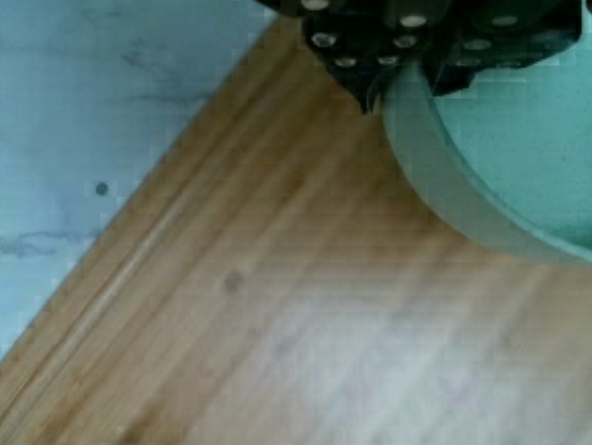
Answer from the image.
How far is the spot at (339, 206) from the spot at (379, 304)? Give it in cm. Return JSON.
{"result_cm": 4.8}
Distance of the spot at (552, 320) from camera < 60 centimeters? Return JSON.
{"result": true}
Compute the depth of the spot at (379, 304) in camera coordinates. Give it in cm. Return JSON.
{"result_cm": 28.4}
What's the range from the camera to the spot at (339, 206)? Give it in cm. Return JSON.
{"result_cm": 28.9}
